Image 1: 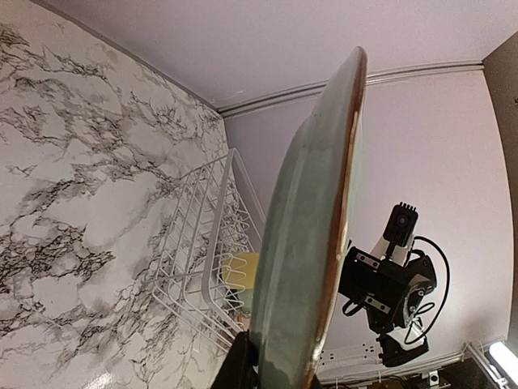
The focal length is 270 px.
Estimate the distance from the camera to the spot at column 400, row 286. Approx. 0.30 meters.
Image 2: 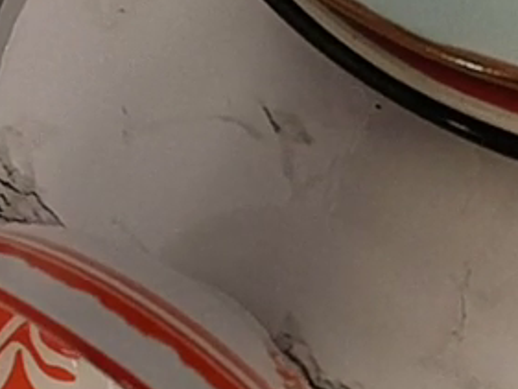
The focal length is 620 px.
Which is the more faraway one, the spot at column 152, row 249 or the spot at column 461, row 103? The spot at column 152, row 249.
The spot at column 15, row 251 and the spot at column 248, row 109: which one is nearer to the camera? The spot at column 15, row 251.
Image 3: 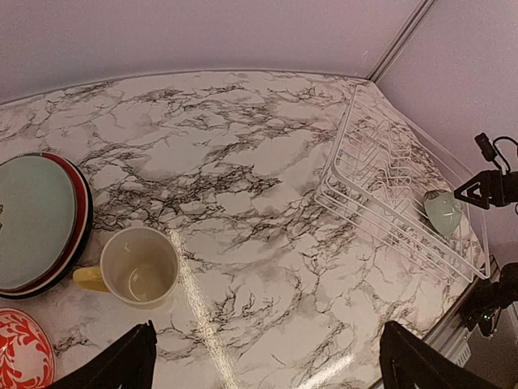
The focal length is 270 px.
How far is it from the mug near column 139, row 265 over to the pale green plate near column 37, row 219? Approx. 0.16 meters.
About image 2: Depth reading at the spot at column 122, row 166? Approx. 0.16 meters.
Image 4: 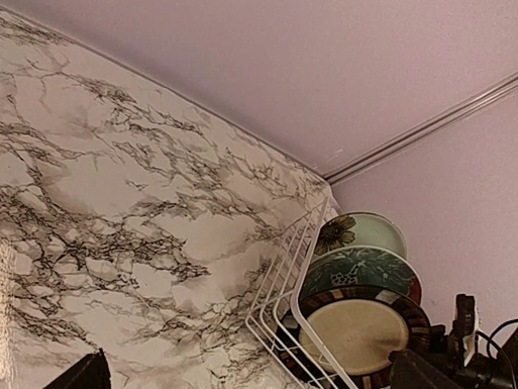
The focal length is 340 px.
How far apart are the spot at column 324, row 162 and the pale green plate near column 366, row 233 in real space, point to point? Approx. 0.39 meters.
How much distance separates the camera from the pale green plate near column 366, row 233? Approx. 0.62 meters.
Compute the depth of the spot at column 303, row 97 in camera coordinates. Approx. 0.70 meters.
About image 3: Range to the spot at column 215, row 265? Approx. 0.37 meters.
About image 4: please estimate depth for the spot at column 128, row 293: Approx. 0.34 meters.
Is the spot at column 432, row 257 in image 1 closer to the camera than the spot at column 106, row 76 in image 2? No.
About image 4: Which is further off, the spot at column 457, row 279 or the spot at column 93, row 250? The spot at column 457, row 279.
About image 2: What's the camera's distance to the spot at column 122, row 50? Approx. 0.16 meters.
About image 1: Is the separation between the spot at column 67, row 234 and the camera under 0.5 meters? Yes.
